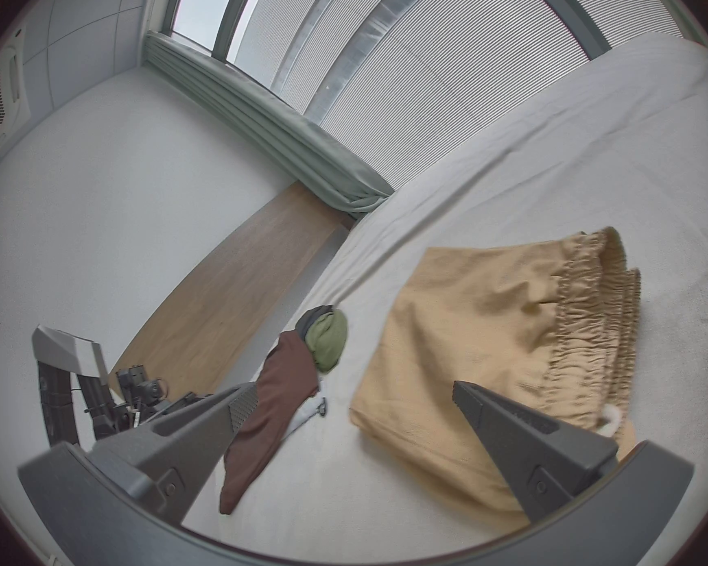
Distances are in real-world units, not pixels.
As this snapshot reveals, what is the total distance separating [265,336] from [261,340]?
0.088 ft

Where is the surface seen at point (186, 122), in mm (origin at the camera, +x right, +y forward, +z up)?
(-1096, 922, 1037)

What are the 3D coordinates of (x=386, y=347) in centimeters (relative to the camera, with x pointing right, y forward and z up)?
(3.4, 21.3, -6.7)

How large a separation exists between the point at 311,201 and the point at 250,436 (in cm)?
119.2

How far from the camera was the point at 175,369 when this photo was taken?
24.69 inches

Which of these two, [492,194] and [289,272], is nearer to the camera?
[492,194]

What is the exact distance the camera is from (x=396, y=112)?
853mm

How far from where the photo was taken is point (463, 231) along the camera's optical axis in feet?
1.070

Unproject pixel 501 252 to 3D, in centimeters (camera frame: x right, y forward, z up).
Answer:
(16.1, 20.0, 3.2)

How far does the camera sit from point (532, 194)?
23.4 cm

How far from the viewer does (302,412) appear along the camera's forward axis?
1.059 ft

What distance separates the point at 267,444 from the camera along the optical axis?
1.022 feet

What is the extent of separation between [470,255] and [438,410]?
6.91 inches

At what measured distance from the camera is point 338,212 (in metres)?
1.296

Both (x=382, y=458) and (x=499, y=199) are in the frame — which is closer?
(x=382, y=458)

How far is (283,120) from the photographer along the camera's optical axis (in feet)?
3.146

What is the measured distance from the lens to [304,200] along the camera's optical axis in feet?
3.964

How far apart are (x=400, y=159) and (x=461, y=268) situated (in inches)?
41.15

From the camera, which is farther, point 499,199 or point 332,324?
point 332,324

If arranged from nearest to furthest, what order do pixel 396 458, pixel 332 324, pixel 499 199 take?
pixel 396 458 < pixel 499 199 < pixel 332 324

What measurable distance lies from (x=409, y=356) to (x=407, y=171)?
3.753ft

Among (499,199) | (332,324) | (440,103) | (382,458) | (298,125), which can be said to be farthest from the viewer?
(298,125)

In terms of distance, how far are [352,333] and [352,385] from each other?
120 millimetres
